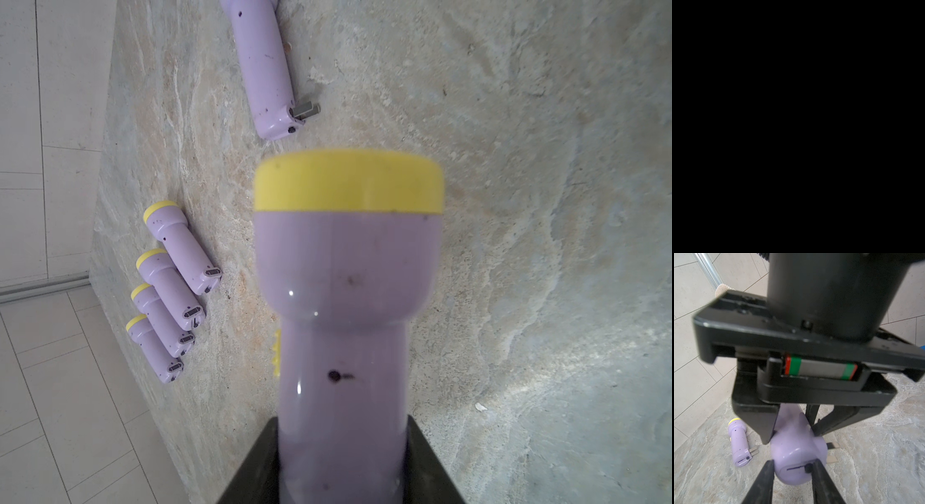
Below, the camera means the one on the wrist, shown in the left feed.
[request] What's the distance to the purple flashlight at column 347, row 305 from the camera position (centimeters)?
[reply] About 6.0 cm
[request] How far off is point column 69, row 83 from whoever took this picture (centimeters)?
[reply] About 44.1 cm
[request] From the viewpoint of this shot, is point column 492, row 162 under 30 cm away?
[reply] Yes
